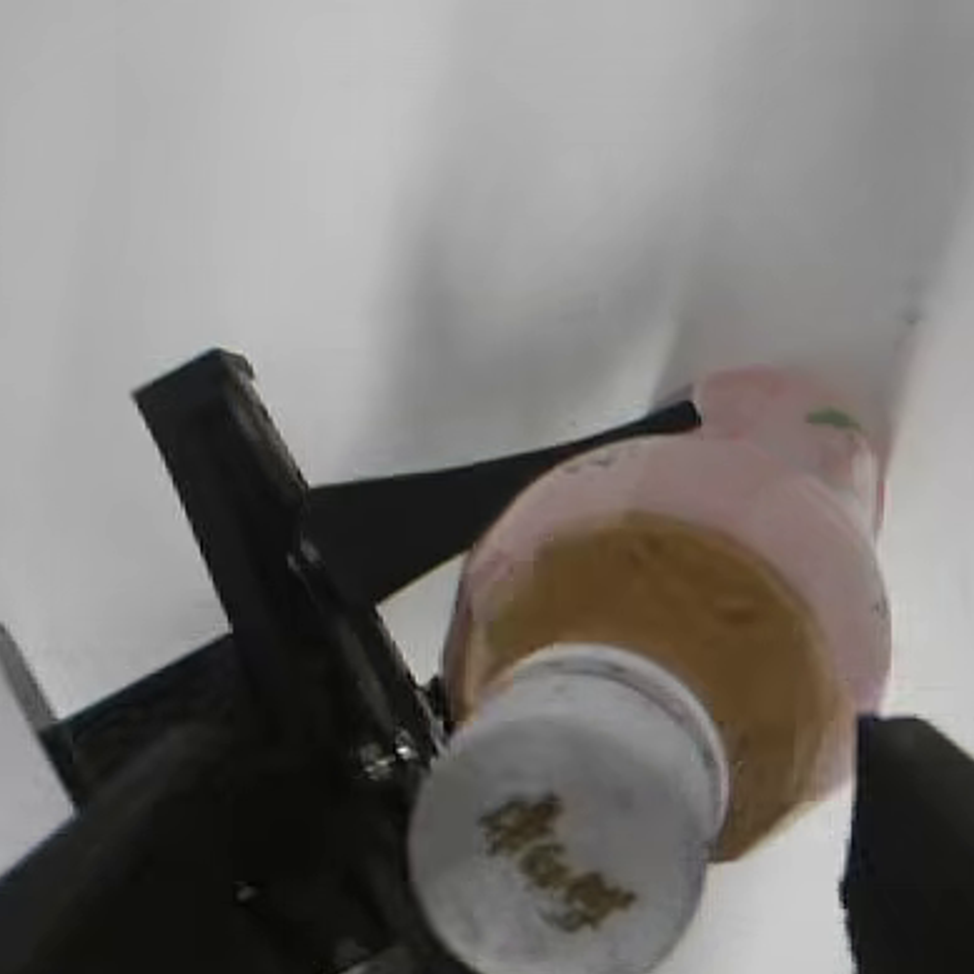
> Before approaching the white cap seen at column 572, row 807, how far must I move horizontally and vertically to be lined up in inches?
right by 0.1, up by 0.1
